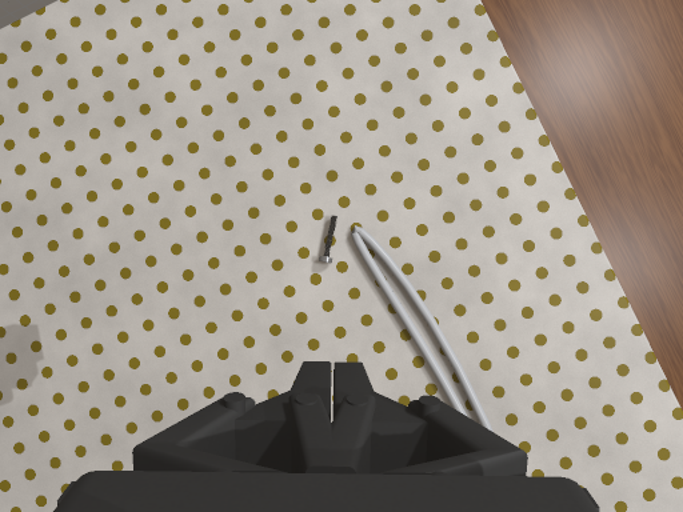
range the bolt at pixel (328, 240) to the point at (106, 238) (mm) ... 164
range the point at (156, 4) to the point at (127, 152) (mm) ... 111
range the point at (608, 246) to the point at (612, 240) (mm) ... 14
range the point at (100, 295) to the point at (339, 315) (mm) ... 175
depth reading for the bolt at pixel (328, 240) (mm) ... 383
measured depth of the point at (608, 246) (mm) ... 1127
camera range gap the point at (612, 240) over the point at (106, 238) (mm) ... 727
